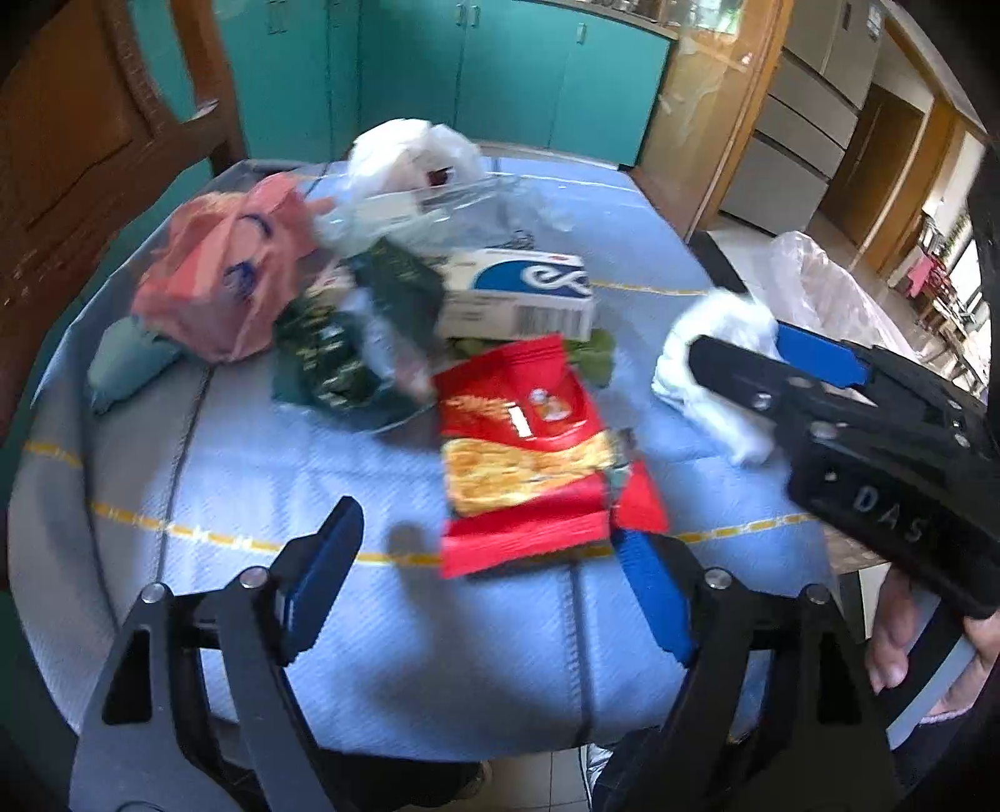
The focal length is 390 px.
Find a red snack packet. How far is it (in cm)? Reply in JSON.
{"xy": [529, 446], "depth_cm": 12.7}
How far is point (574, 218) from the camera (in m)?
0.263
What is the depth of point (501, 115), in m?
1.313
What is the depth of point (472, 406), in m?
0.136
